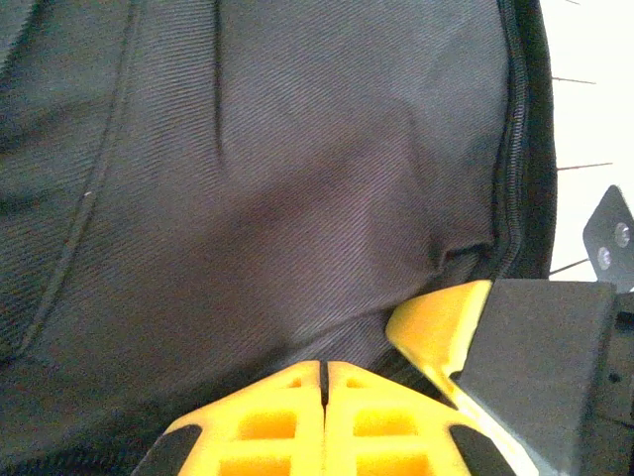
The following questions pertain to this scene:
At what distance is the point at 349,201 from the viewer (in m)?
0.159

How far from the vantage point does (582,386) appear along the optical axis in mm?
105

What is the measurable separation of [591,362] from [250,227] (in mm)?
112

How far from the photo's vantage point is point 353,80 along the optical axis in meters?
0.167

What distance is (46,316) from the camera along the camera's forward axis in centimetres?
10.4

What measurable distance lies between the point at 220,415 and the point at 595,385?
0.101 m

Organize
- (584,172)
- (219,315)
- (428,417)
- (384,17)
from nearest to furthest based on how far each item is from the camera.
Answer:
1. (428,417)
2. (219,315)
3. (384,17)
4. (584,172)

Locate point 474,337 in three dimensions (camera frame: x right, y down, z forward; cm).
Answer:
(4.9, 3.0, 12.1)

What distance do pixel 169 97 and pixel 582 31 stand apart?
1.801ft

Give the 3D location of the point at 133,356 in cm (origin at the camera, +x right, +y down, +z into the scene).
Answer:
(-5.4, 3.4, 11.5)

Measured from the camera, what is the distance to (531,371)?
111 millimetres

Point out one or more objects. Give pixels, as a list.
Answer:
- zip [510,149]

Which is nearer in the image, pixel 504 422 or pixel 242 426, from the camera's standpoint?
pixel 242 426

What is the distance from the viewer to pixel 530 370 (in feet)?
0.364

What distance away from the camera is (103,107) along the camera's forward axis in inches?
4.59

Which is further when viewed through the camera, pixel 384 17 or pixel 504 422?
pixel 384 17

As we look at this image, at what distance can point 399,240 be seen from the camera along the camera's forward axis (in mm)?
170

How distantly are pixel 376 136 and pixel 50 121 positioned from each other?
0.119 metres
